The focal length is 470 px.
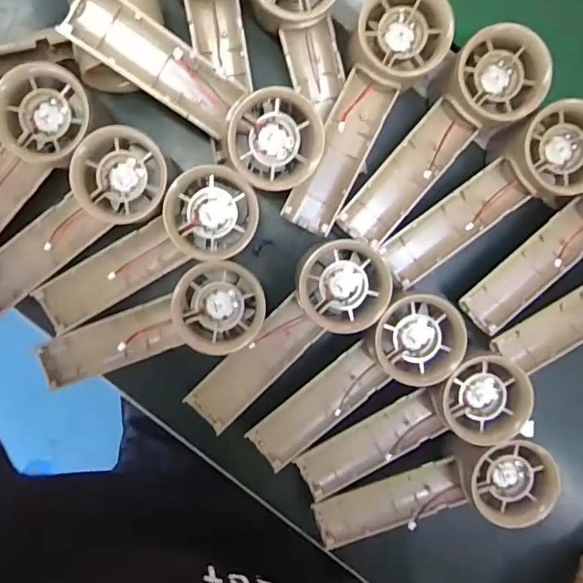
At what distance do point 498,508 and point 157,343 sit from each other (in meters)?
0.249

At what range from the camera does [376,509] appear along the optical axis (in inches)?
13.98

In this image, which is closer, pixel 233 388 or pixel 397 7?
pixel 397 7

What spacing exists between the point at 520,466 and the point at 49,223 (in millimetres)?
350

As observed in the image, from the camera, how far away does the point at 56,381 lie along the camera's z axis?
0.316m

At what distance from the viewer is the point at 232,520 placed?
1.295 ft

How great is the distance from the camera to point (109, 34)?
259 millimetres

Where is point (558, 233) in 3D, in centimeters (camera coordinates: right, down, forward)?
(18.5, -4.1, 33.7)

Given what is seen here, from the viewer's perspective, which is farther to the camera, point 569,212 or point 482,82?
point 569,212

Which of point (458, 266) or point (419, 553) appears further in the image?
point (419, 553)

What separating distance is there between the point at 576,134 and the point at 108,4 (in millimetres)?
292

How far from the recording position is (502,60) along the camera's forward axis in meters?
0.291

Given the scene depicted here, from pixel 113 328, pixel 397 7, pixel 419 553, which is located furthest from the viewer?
pixel 419 553

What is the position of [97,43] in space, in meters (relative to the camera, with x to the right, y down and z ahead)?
(-0.110, -0.140, 0.256)

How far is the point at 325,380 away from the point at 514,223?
18.2cm

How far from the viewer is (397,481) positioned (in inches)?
14.04

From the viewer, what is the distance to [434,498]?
34.4 centimetres

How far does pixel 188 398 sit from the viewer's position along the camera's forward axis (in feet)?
1.052

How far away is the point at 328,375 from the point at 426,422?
0.240 ft

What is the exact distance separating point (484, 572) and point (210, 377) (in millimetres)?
277

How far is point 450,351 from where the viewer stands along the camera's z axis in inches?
12.17

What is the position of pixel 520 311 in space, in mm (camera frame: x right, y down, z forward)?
(154, 13, 330)

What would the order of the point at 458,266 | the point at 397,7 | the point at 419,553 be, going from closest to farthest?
the point at 397,7 < the point at 458,266 < the point at 419,553
